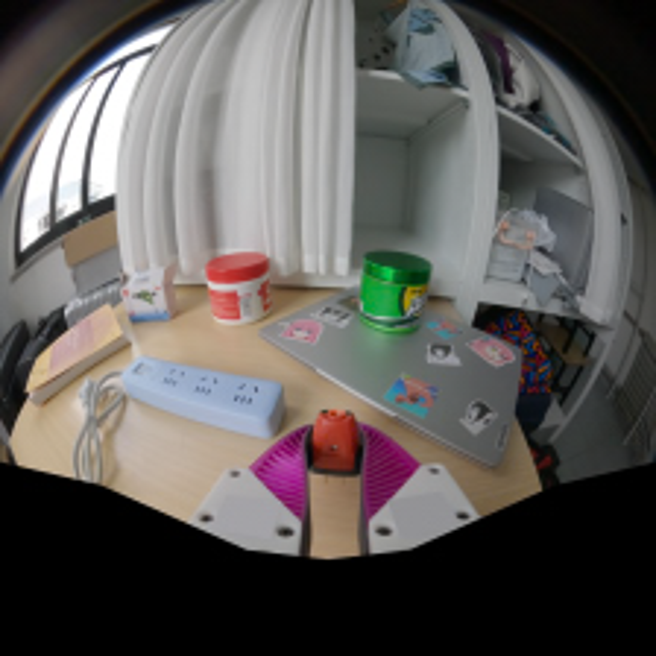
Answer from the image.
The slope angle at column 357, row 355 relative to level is 2 degrees.
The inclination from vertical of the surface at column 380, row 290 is 3 degrees.
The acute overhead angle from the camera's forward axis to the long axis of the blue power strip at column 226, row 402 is 83 degrees.
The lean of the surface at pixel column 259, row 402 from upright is 86 degrees.
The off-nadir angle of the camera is 59 degrees.
